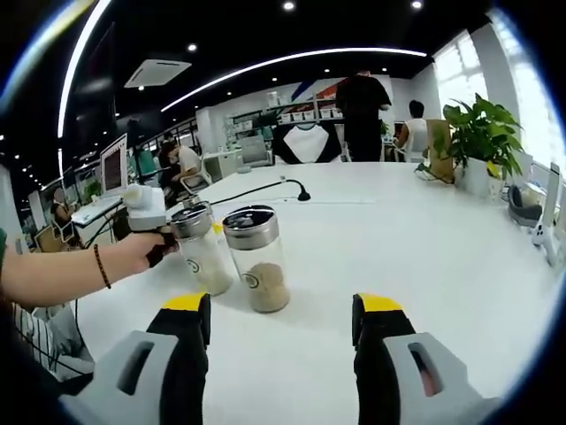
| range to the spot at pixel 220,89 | 4704 millimetres |
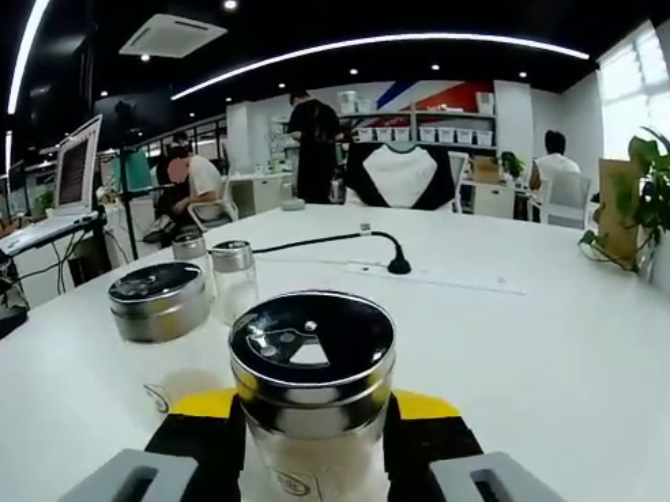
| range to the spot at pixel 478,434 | 153 millimetres |
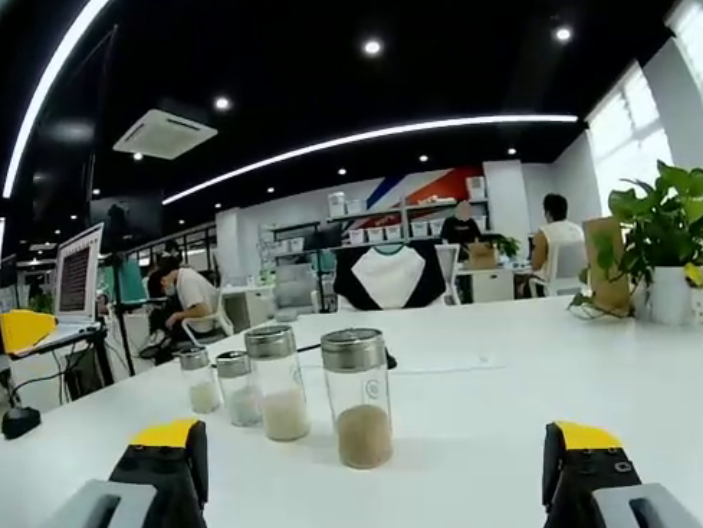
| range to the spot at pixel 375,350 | 231 millimetres |
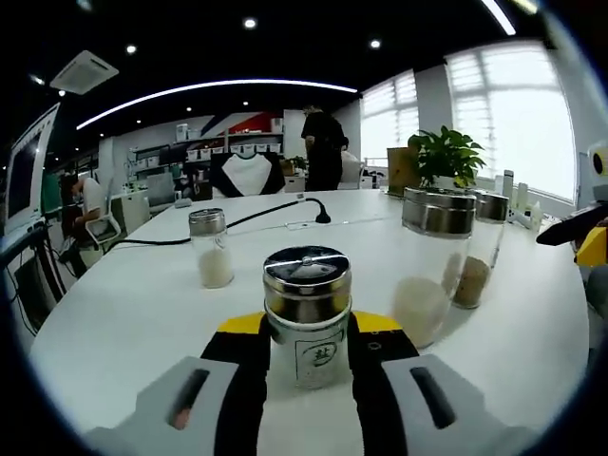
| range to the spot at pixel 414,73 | 2107 millimetres |
